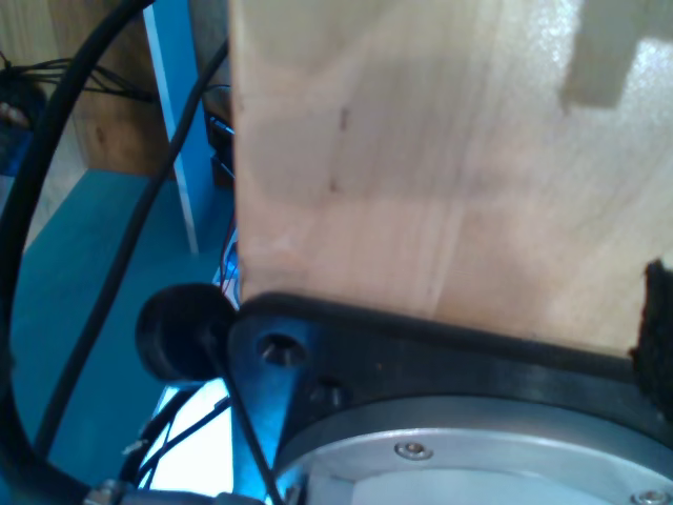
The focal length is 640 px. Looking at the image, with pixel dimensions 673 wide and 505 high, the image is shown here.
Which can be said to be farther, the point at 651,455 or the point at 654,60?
the point at 651,455

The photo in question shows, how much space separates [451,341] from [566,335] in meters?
0.023

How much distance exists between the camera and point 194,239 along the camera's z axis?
1250 mm

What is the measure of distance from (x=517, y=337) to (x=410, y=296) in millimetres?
24

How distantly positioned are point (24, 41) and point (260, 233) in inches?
52.23

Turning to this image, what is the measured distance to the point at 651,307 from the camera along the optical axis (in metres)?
0.125

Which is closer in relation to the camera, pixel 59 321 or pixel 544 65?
pixel 544 65

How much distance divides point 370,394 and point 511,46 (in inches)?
3.29

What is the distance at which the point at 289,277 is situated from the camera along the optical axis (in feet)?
0.442

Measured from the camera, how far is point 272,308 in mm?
138

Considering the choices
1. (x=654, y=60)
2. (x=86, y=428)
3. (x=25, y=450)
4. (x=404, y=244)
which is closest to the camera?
(x=654, y=60)

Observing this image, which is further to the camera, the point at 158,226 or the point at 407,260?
the point at 158,226

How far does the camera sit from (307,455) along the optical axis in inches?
6.04

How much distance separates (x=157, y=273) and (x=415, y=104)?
1204 mm

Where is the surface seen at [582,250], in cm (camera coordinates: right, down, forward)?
(4.5, -0.1, 11.6)

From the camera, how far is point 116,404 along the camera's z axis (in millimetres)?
1063

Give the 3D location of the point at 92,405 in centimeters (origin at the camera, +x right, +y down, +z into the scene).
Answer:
(-40.0, 24.6, 106.6)

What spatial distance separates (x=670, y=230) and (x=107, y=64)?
1.330 metres

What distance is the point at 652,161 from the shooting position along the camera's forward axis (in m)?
0.101

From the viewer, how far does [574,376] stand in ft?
0.432

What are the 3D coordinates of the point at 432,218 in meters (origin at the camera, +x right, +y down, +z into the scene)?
(0.018, -0.007, 0.117)

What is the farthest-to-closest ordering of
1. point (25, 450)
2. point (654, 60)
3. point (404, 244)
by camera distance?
point (25, 450), point (404, 244), point (654, 60)

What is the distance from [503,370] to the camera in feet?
0.441
